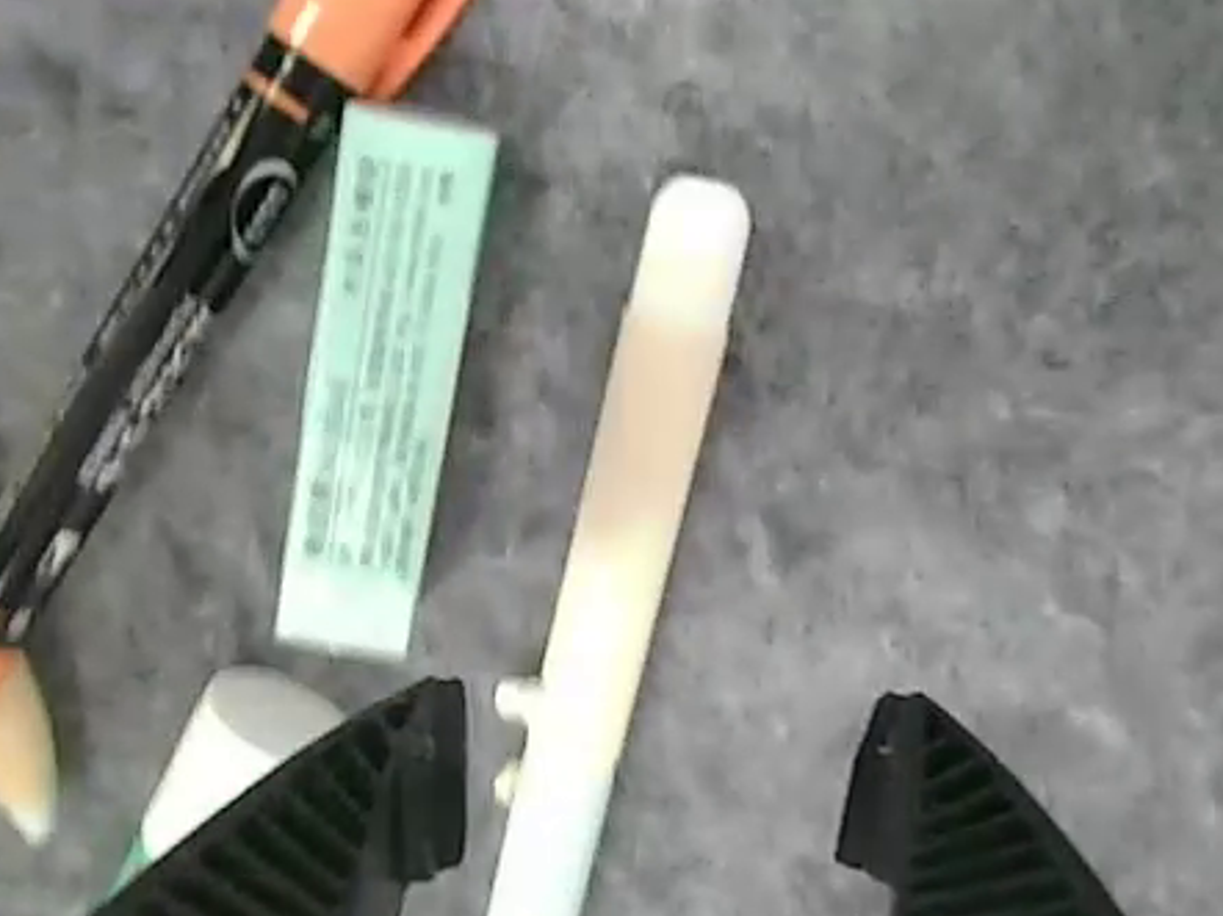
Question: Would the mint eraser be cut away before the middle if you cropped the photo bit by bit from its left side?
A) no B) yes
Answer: B

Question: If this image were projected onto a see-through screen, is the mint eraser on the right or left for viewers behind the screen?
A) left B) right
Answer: B

